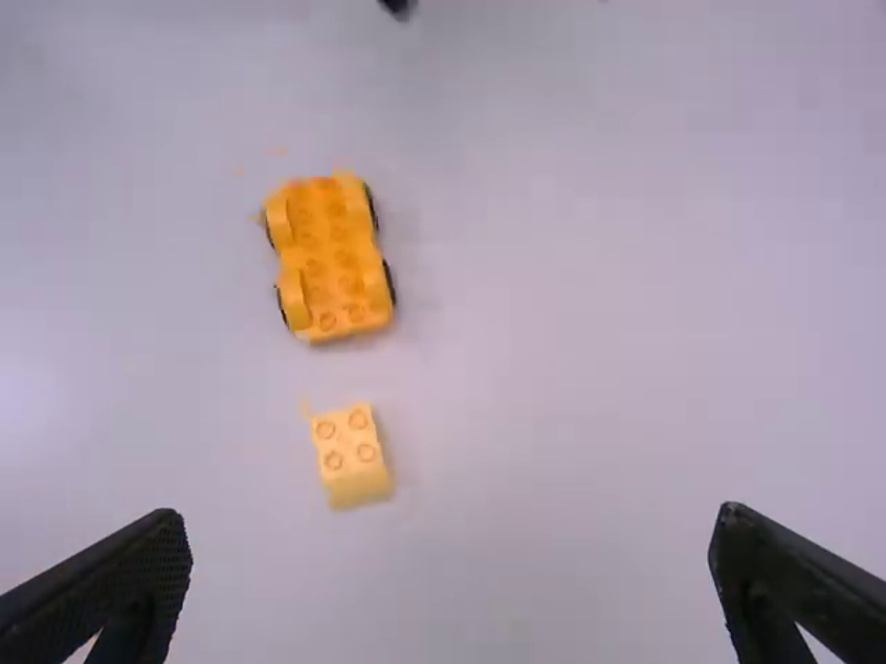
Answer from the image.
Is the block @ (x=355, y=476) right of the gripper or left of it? Left.
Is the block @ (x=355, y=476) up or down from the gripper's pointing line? Down.
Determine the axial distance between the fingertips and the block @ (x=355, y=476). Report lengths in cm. 14.0 cm.
